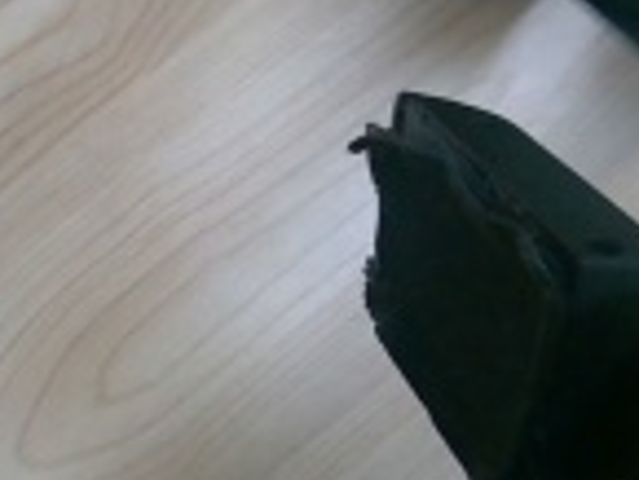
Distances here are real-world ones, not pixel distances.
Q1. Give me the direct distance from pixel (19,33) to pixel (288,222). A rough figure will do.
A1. around 7 centimetres

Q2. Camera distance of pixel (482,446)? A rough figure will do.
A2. around 10 centimetres

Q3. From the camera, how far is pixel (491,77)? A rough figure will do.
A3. around 20 centimetres

